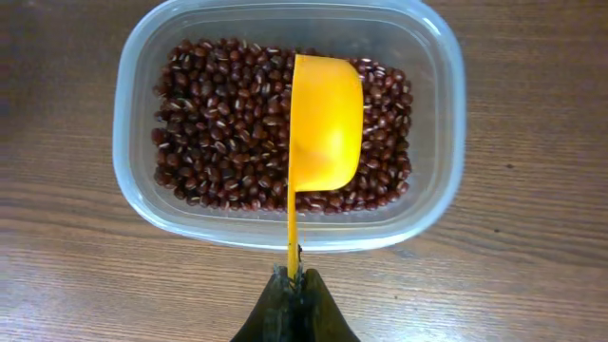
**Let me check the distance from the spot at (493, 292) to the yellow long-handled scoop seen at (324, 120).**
17.0 centimeters.

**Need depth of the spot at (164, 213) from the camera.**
14.2 centimeters.

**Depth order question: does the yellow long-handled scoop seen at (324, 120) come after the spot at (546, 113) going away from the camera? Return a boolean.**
False

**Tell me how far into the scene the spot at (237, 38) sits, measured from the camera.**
16.6 centimeters.

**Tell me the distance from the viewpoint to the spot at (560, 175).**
19.9 centimeters.

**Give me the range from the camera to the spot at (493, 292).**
19.7 centimeters.

